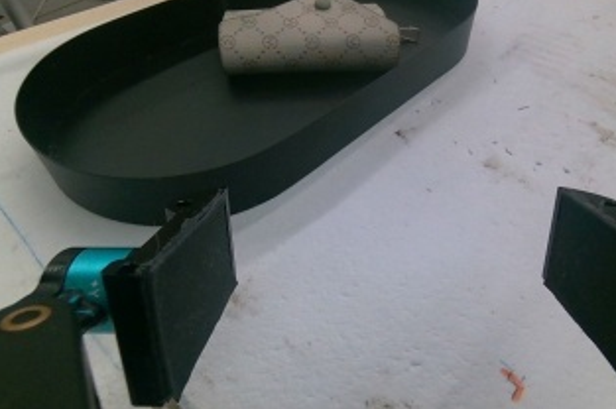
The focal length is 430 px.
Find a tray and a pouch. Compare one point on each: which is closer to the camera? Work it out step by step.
Tray: pixel (132, 183), depth: about 16.8 cm
Pouch: pixel (309, 38), depth: about 25.3 cm
Depths: 16.8 < 25.3
Closer to the camera: tray
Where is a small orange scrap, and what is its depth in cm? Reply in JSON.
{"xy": [516, 384], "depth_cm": 14.6}
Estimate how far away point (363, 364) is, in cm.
14.9
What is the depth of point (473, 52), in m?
0.313
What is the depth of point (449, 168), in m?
0.221
